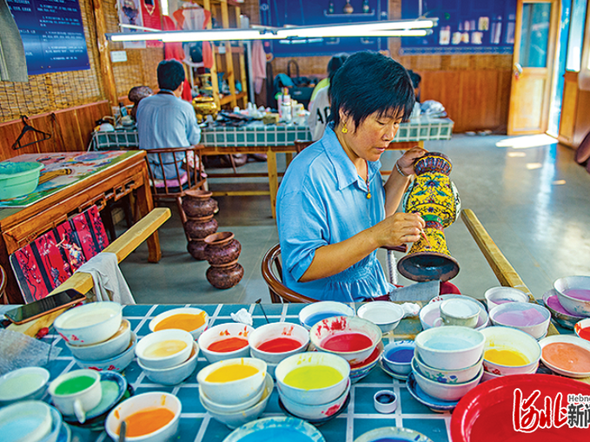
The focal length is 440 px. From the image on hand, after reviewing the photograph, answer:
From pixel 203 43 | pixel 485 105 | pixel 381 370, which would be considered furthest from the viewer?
pixel 485 105

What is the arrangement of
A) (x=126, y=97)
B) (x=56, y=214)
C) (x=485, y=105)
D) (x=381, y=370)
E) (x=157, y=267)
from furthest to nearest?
(x=485, y=105), (x=126, y=97), (x=157, y=267), (x=56, y=214), (x=381, y=370)

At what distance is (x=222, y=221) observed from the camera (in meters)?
4.57

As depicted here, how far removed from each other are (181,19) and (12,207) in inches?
182

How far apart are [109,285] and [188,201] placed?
208 centimetres

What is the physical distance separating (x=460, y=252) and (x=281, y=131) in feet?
6.71

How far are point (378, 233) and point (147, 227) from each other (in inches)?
35.8

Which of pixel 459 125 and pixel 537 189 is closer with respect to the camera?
pixel 537 189

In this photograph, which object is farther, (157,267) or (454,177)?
(454,177)

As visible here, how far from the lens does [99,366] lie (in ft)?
3.32

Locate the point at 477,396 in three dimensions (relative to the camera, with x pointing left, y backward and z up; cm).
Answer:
(-35, -83, -33)

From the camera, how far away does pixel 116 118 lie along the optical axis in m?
4.42

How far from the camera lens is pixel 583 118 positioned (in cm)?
658

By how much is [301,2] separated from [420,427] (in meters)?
9.28

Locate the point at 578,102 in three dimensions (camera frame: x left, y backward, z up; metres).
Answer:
(-4.38, -6.75, 1.82)

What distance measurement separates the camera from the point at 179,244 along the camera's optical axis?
403cm

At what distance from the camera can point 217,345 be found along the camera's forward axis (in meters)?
1.07

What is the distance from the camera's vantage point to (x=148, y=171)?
3.69 meters

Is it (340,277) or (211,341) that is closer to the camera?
(211,341)

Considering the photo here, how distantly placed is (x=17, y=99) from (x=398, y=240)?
3.21m

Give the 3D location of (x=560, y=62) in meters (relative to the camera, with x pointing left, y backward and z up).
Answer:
(-4.75, -7.84, 2.83)

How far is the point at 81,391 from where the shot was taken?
0.83 metres

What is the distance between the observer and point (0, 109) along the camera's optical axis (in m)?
3.11
